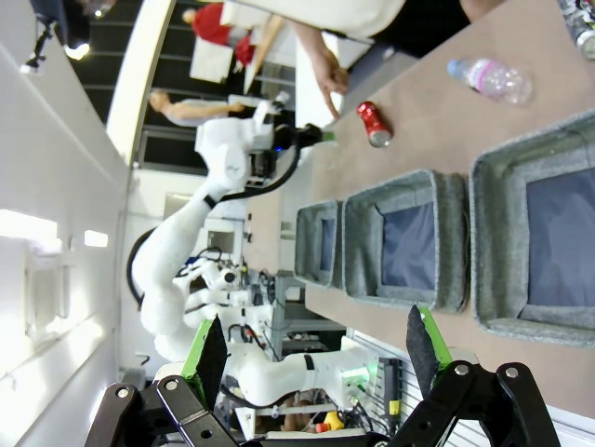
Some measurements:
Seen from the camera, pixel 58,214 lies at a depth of 2703 millimetres.
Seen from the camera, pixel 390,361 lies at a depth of 848 millimetres.
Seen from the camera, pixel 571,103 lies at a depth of 306 millimetres.
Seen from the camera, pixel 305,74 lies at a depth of 1867 millimetres.
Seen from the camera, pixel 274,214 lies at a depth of 2097 millimetres.
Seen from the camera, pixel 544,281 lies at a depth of 343 millimetres.
